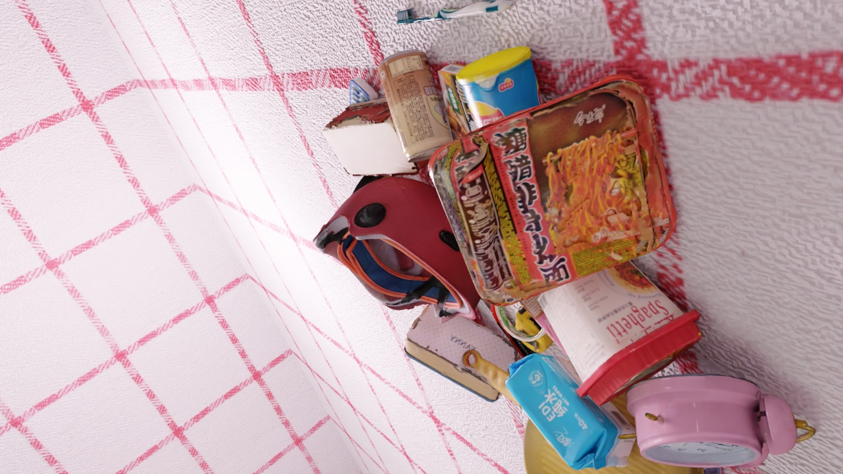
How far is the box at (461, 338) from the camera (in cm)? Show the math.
Edge pixels: (415, 319), (507, 370)
Real size ≈ 16.2 cm
Apparent size = √((507 - 415)² + (370 - 319)²) = 105 px
Focal length ≈ 600 px
Depth = focal length × real size / apparent size = 600 × 16.2 / 105 = 92.6 cm
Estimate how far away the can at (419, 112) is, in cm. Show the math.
Edge pixels: (396, 52), (428, 158)
Real size ≈ 12.6 cm
Apparent size = √((428 - 396)² + (158 - 52)²) = 111 px
Depth = focal length × real size / apparent size = 600 × 12.6 / 111 = 68.1 cm
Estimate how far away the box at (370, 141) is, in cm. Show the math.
Edge pixels: (351, 105), (383, 175)
Real size ≈ 10.1 cm
Apparent size = √((383 - 351)² + (175 - 105)²) = 77 px
Depth = focal length × real size / apparent size = 600 × 10.1 / 77 = 78.7 cm
